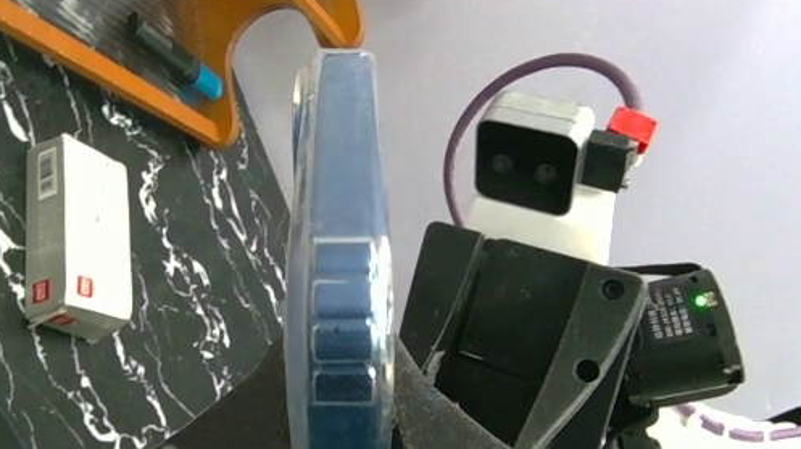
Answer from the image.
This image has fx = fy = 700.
Question: Set the gripper width for the small white box at (78, 263): how wide is it? Reply in plain English.
Answer: Roughly 2.4 inches.

Question: What is the longest measurement of the small white box at (78, 263)? Reply in plain English.
Answer: Roughly 4.7 inches at its longest.

Question: Camera distance of the small white box at (78, 263)? Reply in plain English.
Answer: About 15.8 inches.

